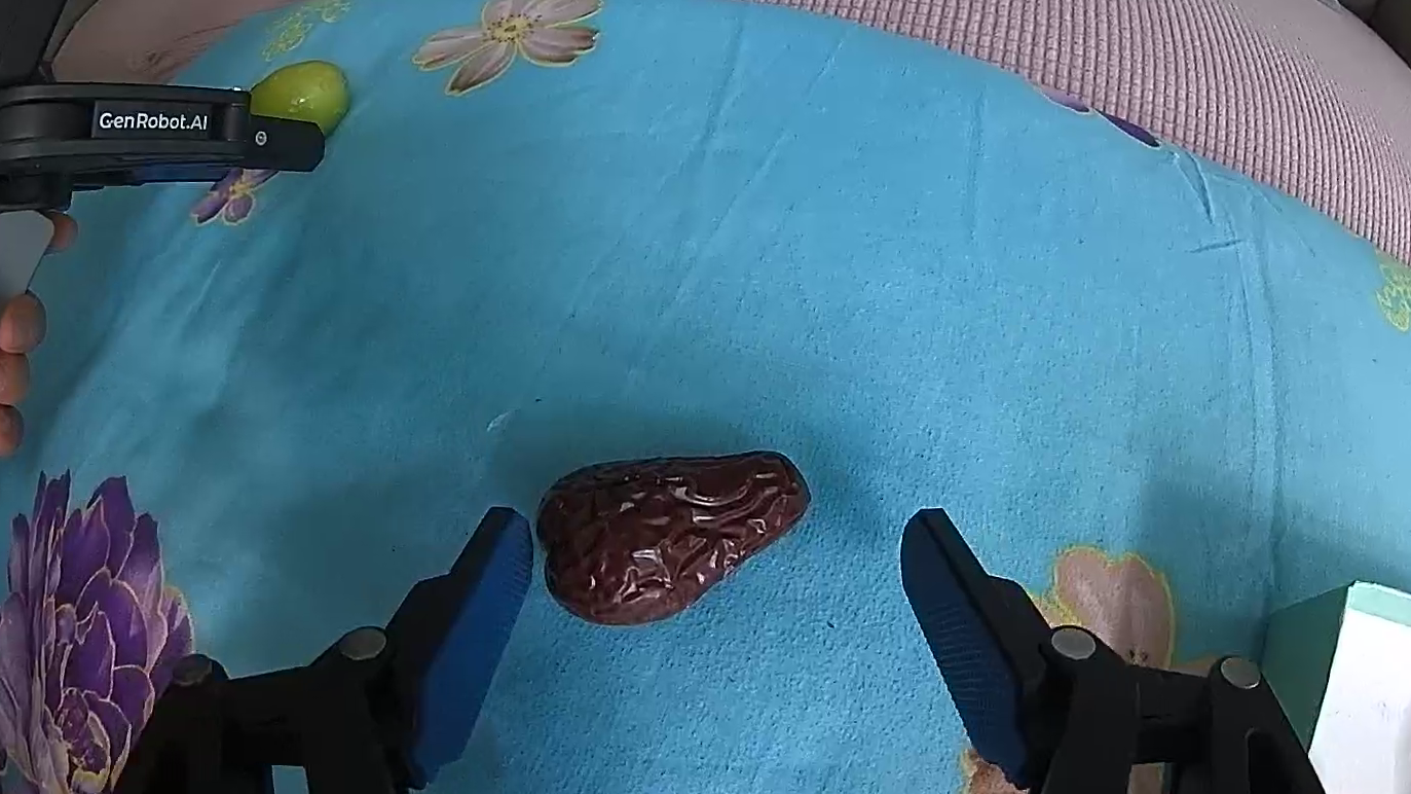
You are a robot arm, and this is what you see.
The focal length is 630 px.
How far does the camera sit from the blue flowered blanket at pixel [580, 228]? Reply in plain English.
Along the camera's viewing axis, the blue flowered blanket is 178 millimeters out.
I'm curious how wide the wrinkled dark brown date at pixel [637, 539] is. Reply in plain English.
For the wrinkled dark brown date at pixel [637, 539], the width is 29 millimeters.
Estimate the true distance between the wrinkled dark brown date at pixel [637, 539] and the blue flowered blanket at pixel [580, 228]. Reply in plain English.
Measured in 3D, the distance from the wrinkled dark brown date at pixel [637, 539] to the blue flowered blanket at pixel [580, 228] is 100 millimeters.
